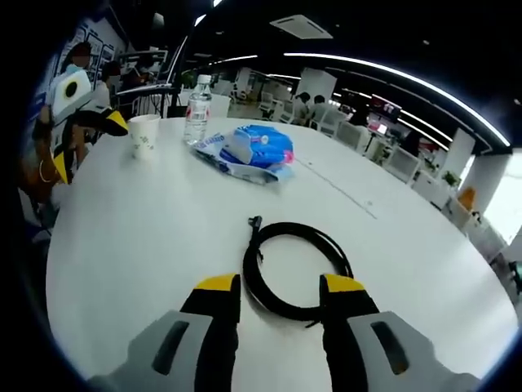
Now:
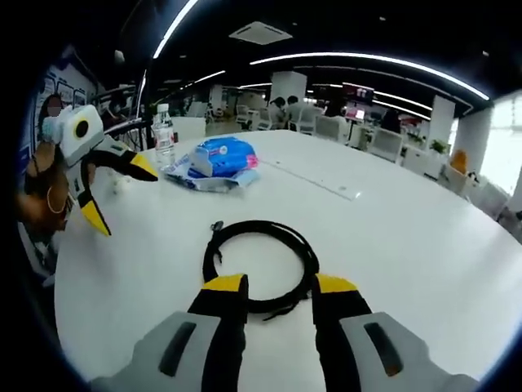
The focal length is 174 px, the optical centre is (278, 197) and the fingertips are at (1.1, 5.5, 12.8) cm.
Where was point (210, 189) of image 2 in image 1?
[244, 176]
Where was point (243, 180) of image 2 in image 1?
[281, 175]
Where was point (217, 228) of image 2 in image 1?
[256, 224]
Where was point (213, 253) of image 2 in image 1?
[255, 253]
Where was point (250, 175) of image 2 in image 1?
[287, 171]
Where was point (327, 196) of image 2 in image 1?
[353, 208]
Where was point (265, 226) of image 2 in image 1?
[305, 231]
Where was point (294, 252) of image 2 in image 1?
[331, 264]
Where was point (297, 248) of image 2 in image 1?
[335, 261]
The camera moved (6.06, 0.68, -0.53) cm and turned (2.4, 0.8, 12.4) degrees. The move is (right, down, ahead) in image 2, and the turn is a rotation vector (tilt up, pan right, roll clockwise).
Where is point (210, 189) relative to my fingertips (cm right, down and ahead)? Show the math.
In image 1: (244, 176)
Lens distortion: too large to triangulate
Depth ≈ 31.7 cm
Right of the camera ≈ -13.1 cm
Down from the camera ≈ -1.7 cm
From the fingertips = (right, down, depth) - fingertips = (-13.1, -1.7, 31.7) - (1.1, 5.5, 12.8) = (-14.2, -7.2, 18.9) cm
Would closing now pinch that exact spot? no
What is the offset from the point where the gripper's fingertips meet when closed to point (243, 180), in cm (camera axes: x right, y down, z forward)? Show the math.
In image 1: (281, 175)
Lens distortion: small
With the camera's turn undone = (281, 175) rotated by (-2.4, -0.8, -12.4) degrees = (275, 182)
Shift in x = 275 - 243 = 32 px
Pixels from centre = 275 - 278 = -3 px
Depth = (focal length × move right - pixels from centre × move ahead) / shift = (174 × 6.06 - (-3) × (-0.53)) / 32 = (1054.44 - 1.59) / 32 = 1052.85 / 32 = 32.9 cm
Right of the camera ≈ -6.7 cm
Down from the camera ≈ -3.4 cm
From the fingertips = (right, down, depth) - fingertips = (-6.7, -3.4, 32.9) - (1.1, 5.5, 12.8) = (-7.8, -8.9, 20.1) cm
Would closing now pinch that exact spot? no
